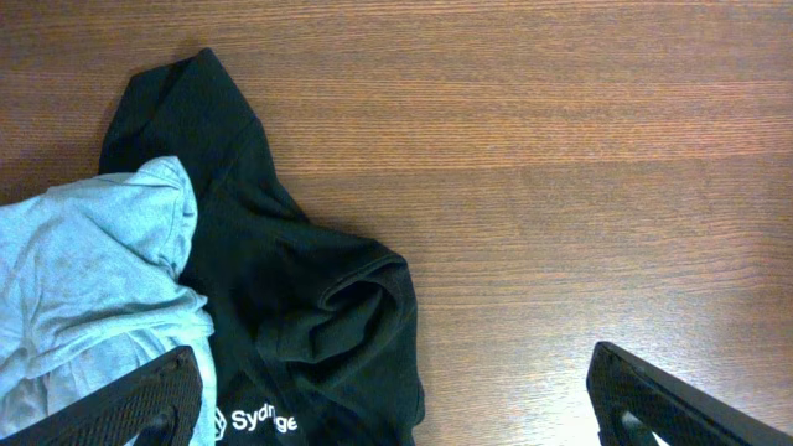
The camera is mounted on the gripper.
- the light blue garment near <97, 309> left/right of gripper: Left.
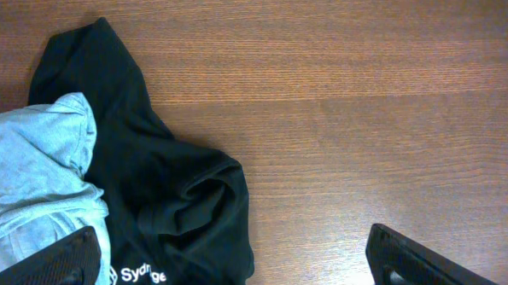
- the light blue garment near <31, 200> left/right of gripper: Left.
